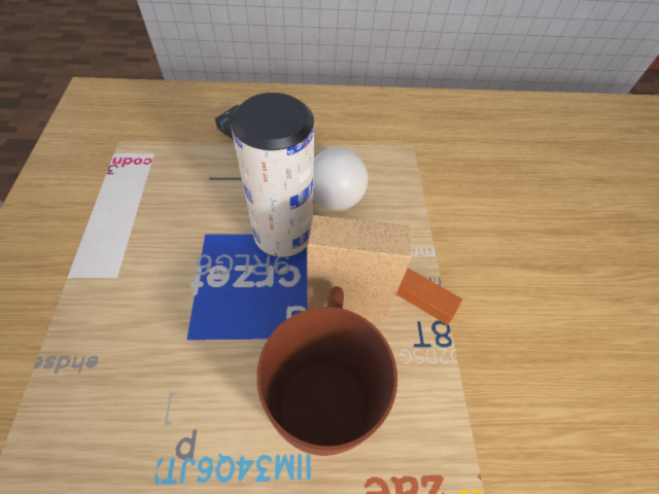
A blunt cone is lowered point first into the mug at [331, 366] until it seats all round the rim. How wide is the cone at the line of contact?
70 mm
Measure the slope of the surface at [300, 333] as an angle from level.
88°
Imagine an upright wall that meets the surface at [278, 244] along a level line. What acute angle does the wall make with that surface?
0°
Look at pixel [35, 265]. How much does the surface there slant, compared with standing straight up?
90°
